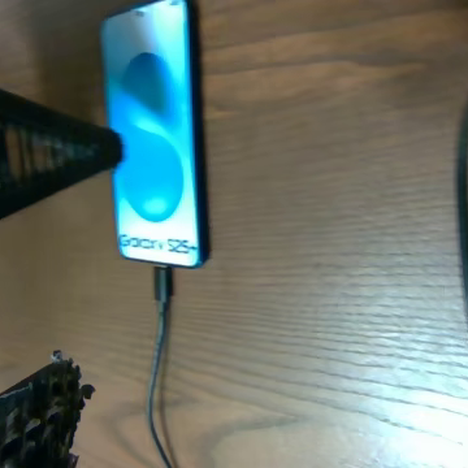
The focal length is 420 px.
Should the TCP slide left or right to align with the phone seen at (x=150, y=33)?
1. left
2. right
1. left
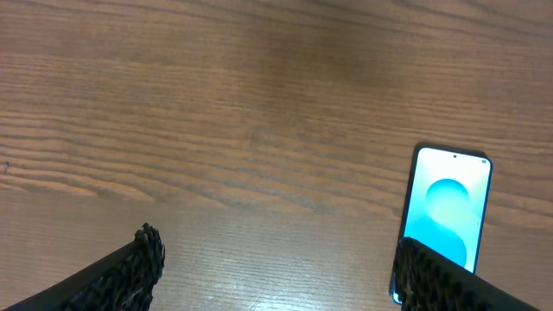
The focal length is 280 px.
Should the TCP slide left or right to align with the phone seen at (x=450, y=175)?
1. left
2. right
2. right
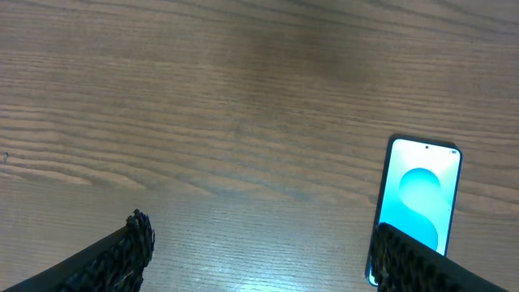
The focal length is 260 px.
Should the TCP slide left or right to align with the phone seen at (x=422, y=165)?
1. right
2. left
1. right
